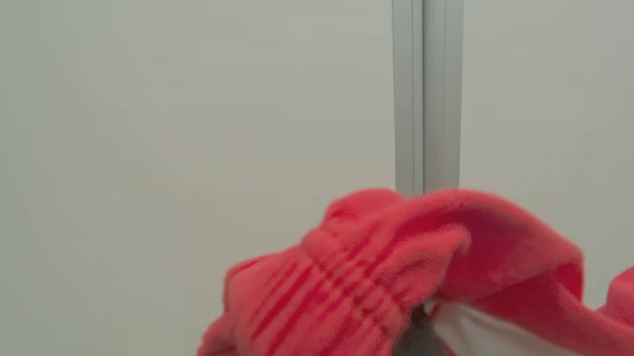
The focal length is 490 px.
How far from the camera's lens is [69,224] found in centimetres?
37.1

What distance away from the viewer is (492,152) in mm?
443

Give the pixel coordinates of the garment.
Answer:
(613,323)

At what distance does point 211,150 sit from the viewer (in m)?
0.385

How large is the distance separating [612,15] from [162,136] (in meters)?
0.419

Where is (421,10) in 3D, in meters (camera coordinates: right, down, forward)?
(0.089, -0.140, 0.413)

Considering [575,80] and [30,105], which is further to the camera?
[575,80]

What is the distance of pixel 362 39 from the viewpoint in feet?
1.310

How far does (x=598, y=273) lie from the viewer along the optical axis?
49.6cm

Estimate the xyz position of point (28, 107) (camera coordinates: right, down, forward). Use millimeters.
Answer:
(-194, -47, 356)

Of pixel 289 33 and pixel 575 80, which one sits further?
pixel 575 80

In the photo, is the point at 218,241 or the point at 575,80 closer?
the point at 218,241

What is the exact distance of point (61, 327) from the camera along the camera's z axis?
38.0 cm

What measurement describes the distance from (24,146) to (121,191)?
6.8cm

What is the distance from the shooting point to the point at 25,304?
0.373 m

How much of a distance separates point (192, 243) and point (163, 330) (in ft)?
0.248

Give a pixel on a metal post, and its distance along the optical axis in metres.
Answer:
(426,25), 0.416 metres

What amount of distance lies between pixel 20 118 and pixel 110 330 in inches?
6.57

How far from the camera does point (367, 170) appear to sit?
0.413 meters
